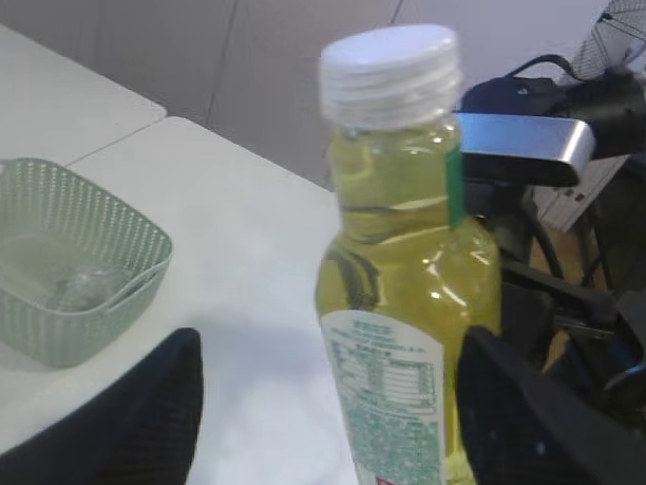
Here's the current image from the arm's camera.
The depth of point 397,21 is 1211 millimetres.
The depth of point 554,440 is 76 millimetres.
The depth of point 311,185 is 877 millimetres.
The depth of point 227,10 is 1313 millimetres.
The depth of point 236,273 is 658 millimetres.
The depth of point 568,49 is 1128 millimetres.
